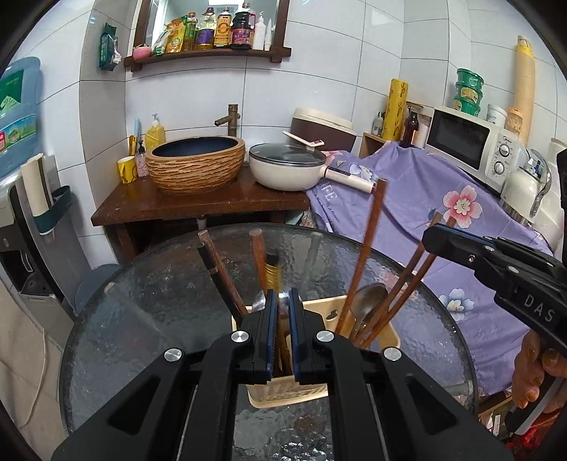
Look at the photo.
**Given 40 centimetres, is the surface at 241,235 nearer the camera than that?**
no

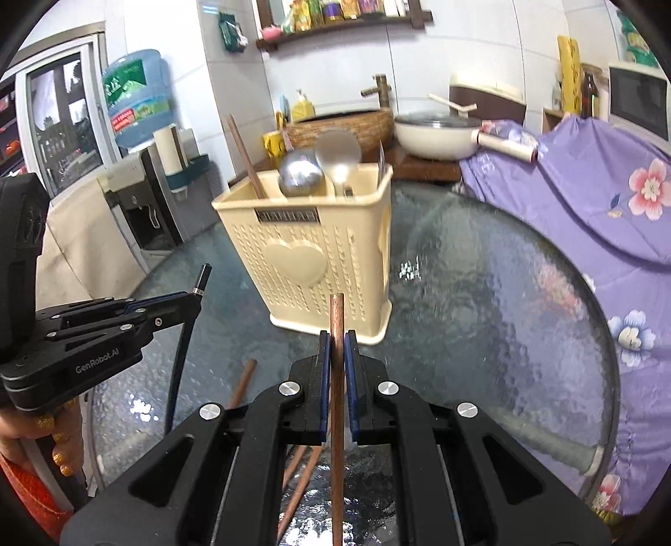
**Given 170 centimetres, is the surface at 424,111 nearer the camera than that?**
yes

